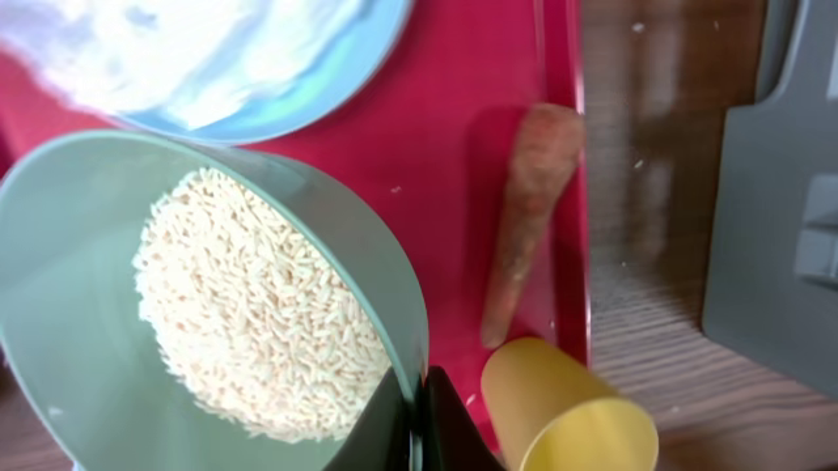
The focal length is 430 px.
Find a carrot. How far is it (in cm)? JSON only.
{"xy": [551, 131], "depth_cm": 21.1}
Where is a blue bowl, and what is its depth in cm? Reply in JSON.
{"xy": [269, 118], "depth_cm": 21.3}
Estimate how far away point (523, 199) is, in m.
0.227
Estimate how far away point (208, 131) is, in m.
0.205
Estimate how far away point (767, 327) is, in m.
0.260
